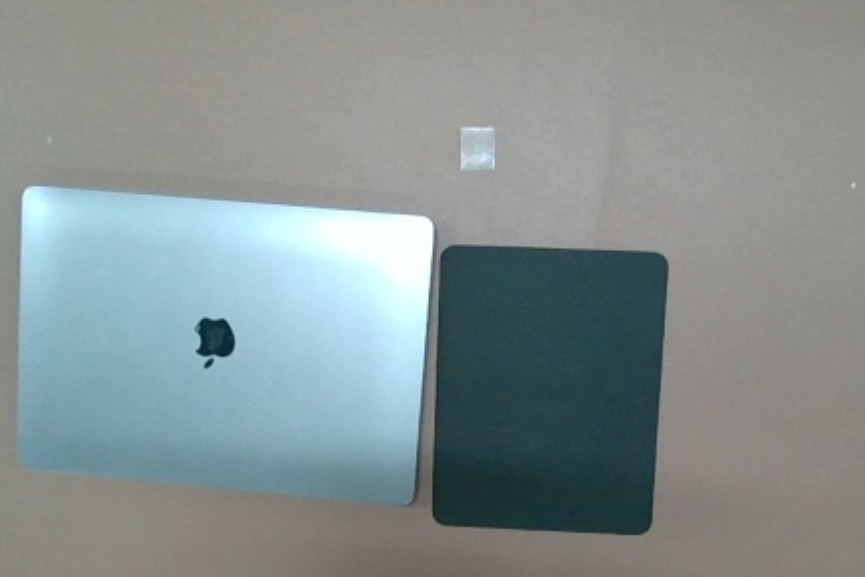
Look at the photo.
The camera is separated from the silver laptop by 56.6 cm.
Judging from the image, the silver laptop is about 30.4 cm long.
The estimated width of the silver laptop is 20.8 cm.
